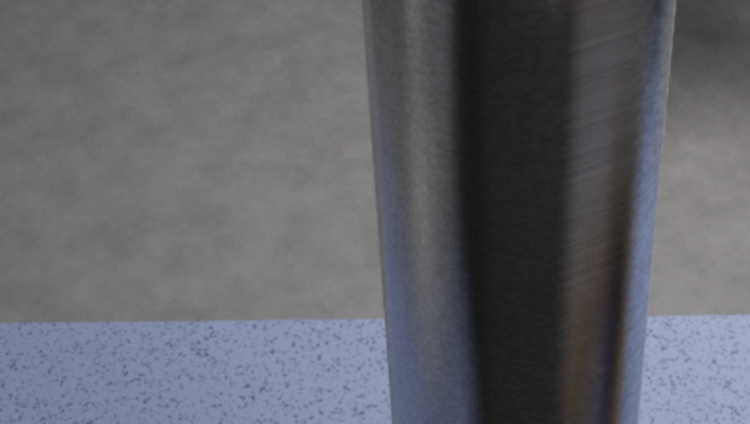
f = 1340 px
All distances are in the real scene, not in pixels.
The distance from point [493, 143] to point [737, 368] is 66.2 centimeters.
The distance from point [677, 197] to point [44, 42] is 112.1 centimeters.
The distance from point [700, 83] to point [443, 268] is 207.9 centimeters.
